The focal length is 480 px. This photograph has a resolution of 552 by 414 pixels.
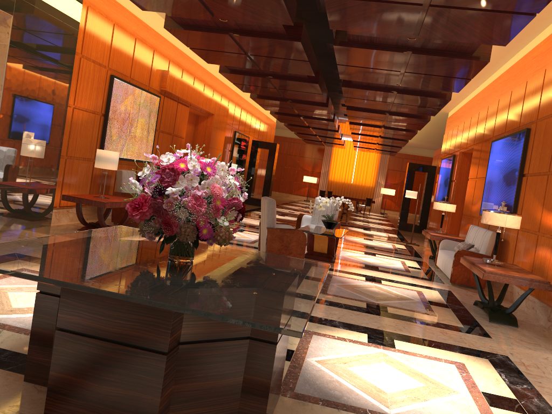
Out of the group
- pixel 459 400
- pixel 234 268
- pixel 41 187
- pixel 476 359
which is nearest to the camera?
pixel 234 268

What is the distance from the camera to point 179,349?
2.13m

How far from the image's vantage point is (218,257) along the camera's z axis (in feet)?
9.53

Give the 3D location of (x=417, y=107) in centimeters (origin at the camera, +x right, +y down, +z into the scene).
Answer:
(318, -180, 1072)

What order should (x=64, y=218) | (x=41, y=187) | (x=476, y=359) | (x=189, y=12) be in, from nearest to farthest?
(x=476, y=359) < (x=189, y=12) < (x=41, y=187) < (x=64, y=218)

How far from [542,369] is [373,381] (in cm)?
182

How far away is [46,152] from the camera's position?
690cm

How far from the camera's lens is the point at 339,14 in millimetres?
5621

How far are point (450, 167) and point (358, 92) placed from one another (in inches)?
180

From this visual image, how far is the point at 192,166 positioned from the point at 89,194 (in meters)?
5.68

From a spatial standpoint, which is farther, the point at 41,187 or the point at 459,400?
the point at 41,187

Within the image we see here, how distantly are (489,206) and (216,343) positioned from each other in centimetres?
759

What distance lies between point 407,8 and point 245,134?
1308 cm

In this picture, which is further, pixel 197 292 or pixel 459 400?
pixel 459 400

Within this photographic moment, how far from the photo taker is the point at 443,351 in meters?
4.18

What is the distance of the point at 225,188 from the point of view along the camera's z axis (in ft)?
8.49

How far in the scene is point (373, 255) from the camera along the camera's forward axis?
9.57 metres

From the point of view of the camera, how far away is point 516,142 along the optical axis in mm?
7651

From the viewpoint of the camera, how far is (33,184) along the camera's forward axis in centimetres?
674

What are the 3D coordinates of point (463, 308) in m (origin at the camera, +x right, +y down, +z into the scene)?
(2.37, 1.52, 6.03)

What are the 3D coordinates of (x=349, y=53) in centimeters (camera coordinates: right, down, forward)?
(111, -203, 722)

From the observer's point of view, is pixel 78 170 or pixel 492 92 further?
pixel 492 92

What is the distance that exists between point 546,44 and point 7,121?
303 inches
